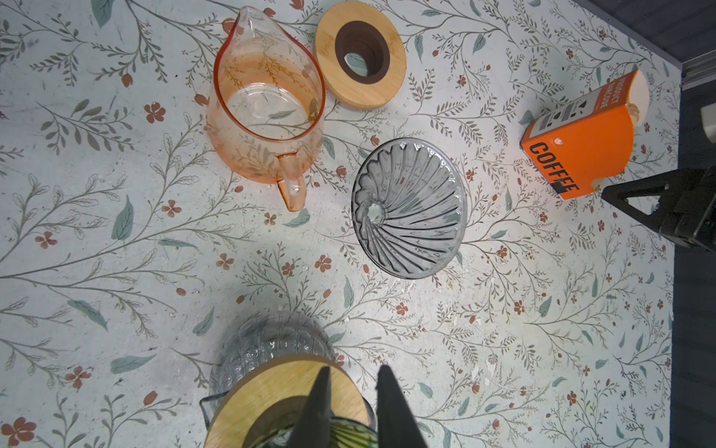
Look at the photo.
what is distance of the point at (156, 134) to the camera
Report lengths in m. Roughly is fine.
Answer:
0.24 meters.
How far is the point at (608, 434) from me, looking through this camera? Report lengths in m. Roughly is fine.
Answer:
0.43 meters.
camera to the point at (606, 78) distance pls
Report lengths in m. Roughly is fine.
Answer:
0.46 meters.
How far is the point at (324, 17) from me, looking through this camera? Report lengths in m. Roughly is fine.
Answer:
0.27 meters.
What's the camera's distance to the point at (105, 164)? Report lengths in m. Roughly is fine.
Answer:
0.22 meters.
If you stretched a string from the point at (409, 26) straight to the point at (324, 17), how long would it be? Report lengths in m. Roughly is fine.
Answer:
0.12 meters.
Is distance camera to the point at (409, 26) smaller than 0.8 meters?
Answer:
Yes.
